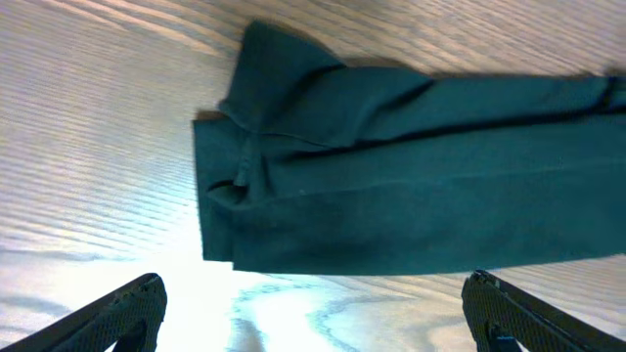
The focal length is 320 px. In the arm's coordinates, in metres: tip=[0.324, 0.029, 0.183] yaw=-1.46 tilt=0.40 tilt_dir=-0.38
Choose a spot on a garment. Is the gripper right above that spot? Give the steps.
Garment: pixel (383, 171)
Spot straight below the gripper: (272, 194)
Gap right in the picture: about 0.097 m
Gap up in the picture: about 0.019 m
Picture right, in the arm's axes = (cos(yaw), sin(yaw)) = (cos(-1.46), sin(-1.46)) = (0.111, -0.994)
Picture up, in the arm's axes = (-sin(yaw), cos(yaw)) = (0.994, 0.111)
Move = gap right * picture right + gap up * picture up = 0.097 * (0.111, -0.994) + 0.019 * (0.994, 0.111) = (0.030, -0.094) m
Goal = tip + move = (0.324, 0.029) + (0.030, -0.094) = (0.354, -0.065) m
Length of the move = sqrt(0.030^2 + (-0.094)^2) = 0.099 m
Lined up (within 0.02 m)? 0.099 >= 0.02, so no
